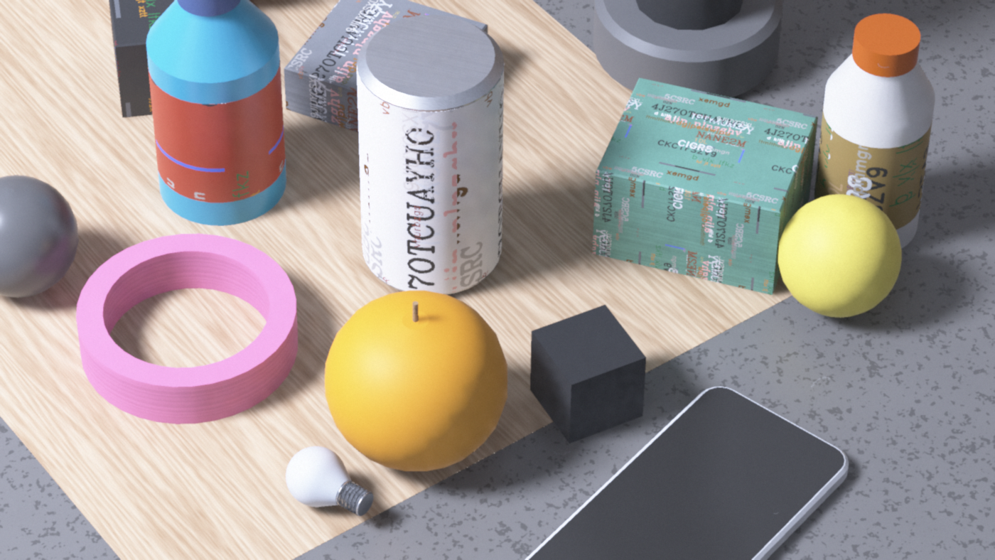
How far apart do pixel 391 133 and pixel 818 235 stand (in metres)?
0.200

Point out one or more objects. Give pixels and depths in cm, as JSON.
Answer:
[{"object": "ball", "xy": [839, 256], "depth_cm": 138.9}, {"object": "bottle", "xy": [878, 123], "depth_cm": 140.2}]

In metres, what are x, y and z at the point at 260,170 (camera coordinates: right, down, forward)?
(-0.113, -0.052, 1.456)

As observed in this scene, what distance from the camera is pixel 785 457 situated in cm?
135.3

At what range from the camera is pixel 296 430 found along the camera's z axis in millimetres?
1373

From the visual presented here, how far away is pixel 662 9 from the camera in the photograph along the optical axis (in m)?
1.521

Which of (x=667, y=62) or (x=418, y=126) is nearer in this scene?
(x=418, y=126)

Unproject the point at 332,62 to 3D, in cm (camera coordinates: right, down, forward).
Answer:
(-8.2, -10.7, 151.5)

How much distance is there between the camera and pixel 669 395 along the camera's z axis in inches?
54.77

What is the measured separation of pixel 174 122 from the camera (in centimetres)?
143.2

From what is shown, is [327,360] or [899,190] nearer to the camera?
[327,360]

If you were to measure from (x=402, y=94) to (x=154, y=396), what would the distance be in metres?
0.174

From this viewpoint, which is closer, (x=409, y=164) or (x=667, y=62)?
(x=409, y=164)

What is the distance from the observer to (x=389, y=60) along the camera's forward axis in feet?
4.495

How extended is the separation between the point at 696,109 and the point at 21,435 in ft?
1.153

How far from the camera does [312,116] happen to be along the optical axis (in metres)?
1.526

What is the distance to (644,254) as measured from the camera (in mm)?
1446

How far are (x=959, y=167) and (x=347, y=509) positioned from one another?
1.234ft
